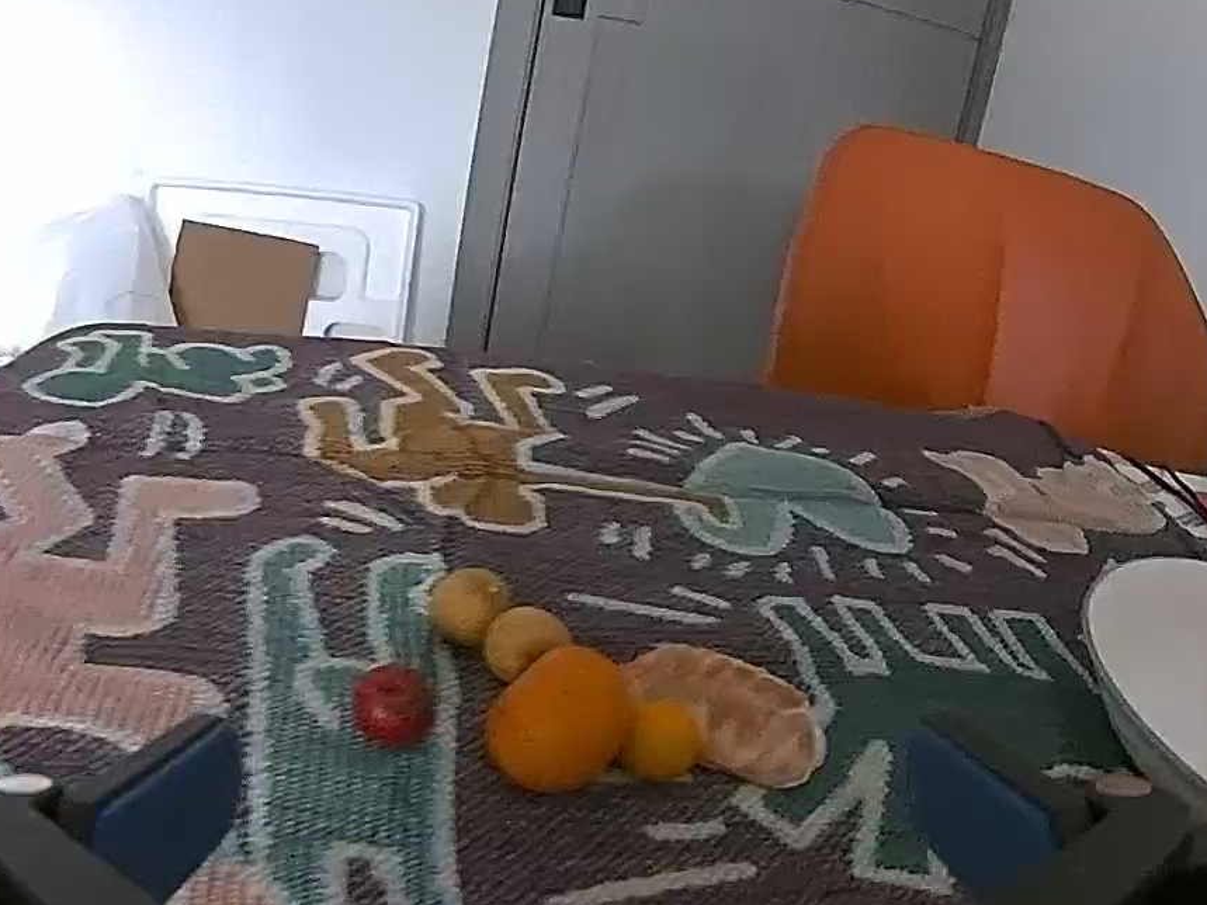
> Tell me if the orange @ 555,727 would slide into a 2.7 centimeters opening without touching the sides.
No.
